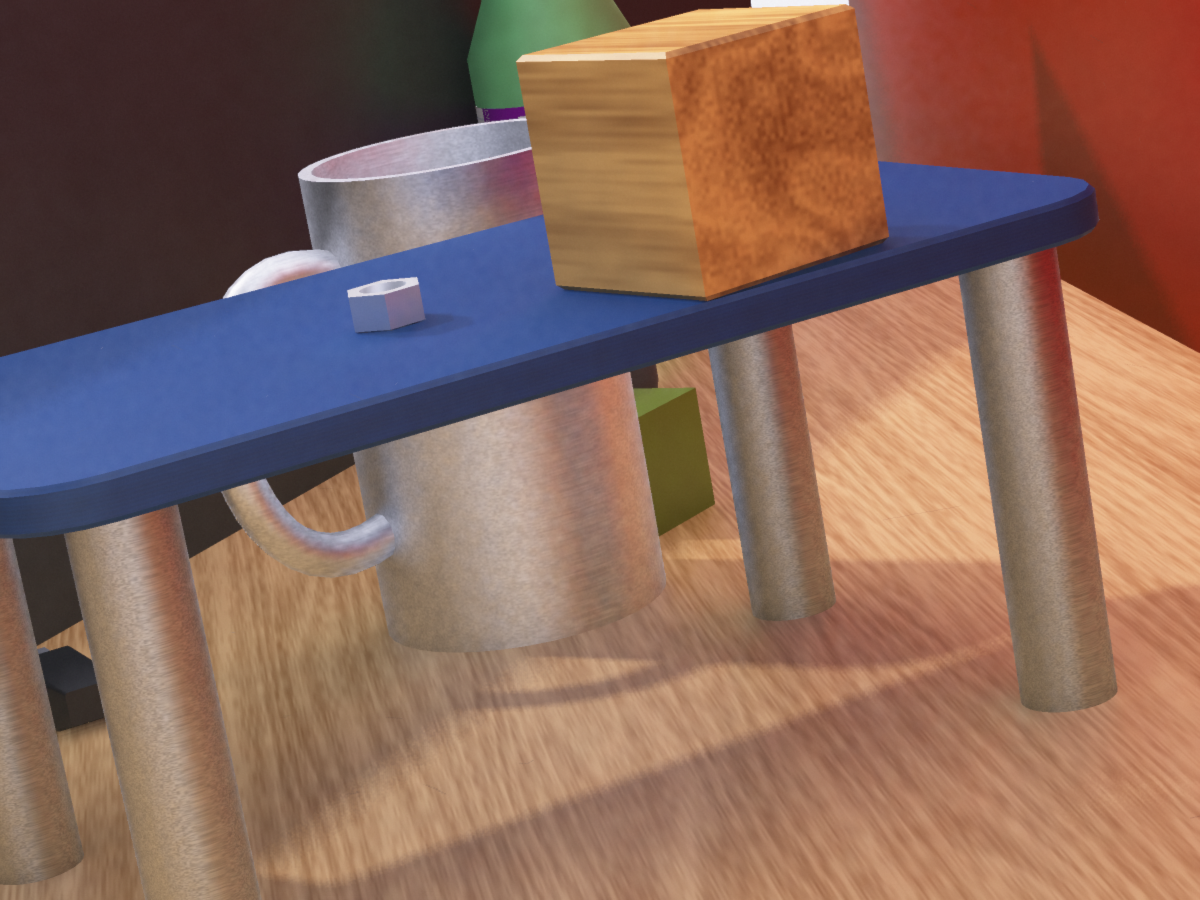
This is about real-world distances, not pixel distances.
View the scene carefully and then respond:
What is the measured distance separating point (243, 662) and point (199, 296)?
0.468ft

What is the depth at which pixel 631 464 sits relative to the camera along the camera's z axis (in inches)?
27.17

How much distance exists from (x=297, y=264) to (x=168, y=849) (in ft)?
0.66

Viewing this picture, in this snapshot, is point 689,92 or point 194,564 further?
point 194,564

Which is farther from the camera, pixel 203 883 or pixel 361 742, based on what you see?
pixel 361 742

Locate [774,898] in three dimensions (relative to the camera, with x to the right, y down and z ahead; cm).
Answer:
(2.9, 7.5, 51.8)

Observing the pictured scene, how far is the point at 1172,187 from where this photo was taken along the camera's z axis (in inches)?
38.31

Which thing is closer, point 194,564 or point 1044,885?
point 1044,885

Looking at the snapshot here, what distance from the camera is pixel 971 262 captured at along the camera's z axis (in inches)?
21.66

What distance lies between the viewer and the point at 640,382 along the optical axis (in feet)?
2.70

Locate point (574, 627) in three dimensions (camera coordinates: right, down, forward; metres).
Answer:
(-0.006, 0.039, 0.681)

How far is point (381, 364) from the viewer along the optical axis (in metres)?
0.52

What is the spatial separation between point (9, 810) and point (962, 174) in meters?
0.22

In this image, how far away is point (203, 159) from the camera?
2.683 feet

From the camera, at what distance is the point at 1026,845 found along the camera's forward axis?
52.1 cm

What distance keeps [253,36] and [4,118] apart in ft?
0.37

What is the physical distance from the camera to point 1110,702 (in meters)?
0.58
